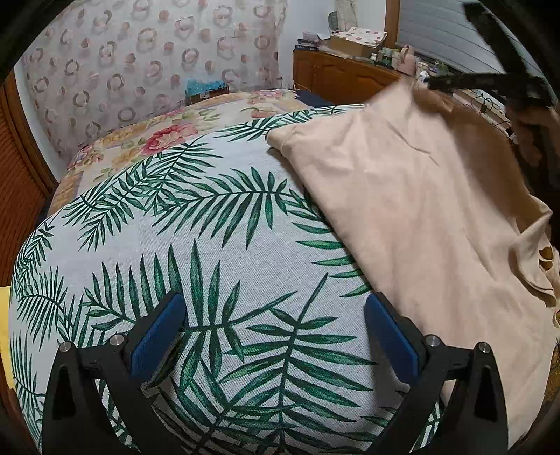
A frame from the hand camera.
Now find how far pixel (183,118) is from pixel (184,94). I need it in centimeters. 77.0 cm
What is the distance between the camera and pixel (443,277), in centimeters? 9.7 cm
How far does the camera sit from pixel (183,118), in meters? 0.847 m
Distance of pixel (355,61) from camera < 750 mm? no
